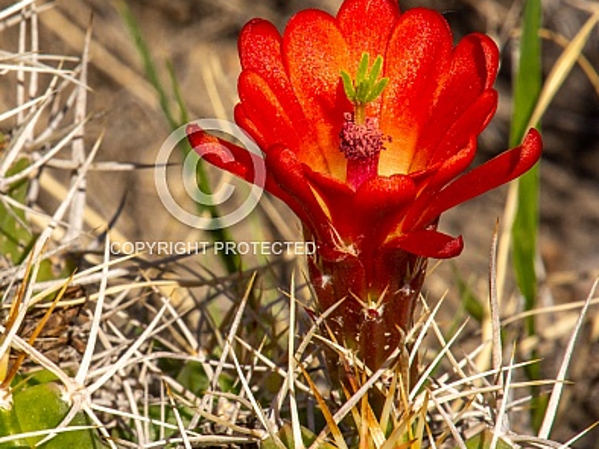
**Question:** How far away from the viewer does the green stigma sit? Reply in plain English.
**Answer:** Seen from the camera, the green stigma lies at a depth of 21.9 centimetres.

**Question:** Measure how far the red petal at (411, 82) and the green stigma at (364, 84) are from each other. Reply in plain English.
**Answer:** Measured point to point, the red petal at (411, 82) and the green stigma at (364, 84) are 1.3 centimetres apart.

